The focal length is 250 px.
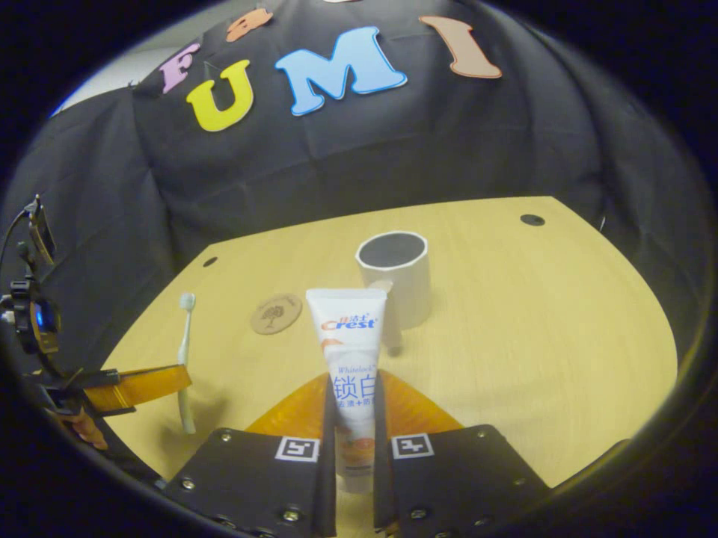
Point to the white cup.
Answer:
(396,288)

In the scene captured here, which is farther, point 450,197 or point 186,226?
point 186,226

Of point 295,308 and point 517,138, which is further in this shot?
point 517,138

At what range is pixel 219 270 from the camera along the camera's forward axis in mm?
569

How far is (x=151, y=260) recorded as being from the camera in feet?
2.237

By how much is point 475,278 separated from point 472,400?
19.5 centimetres

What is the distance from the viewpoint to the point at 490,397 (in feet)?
0.538

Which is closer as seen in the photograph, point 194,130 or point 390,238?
point 390,238

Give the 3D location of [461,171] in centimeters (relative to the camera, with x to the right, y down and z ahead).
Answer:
(27.7, -30.0, 56.4)

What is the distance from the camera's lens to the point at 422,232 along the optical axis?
47.0cm

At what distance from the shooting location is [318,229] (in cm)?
63.3

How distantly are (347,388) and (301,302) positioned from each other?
25.4 cm

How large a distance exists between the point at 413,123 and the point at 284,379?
2.210 feet

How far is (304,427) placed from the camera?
8.1 cm

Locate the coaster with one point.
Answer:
(275, 314)

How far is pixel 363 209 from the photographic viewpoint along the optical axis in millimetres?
706

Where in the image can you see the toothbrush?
(184, 349)

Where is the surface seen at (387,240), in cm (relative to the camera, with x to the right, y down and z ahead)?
(3.4, -3.7, 27.8)

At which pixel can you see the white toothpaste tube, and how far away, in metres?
(350, 351), 0.131 metres

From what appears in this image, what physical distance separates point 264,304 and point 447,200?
55.1 centimetres

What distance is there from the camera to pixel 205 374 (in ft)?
0.869
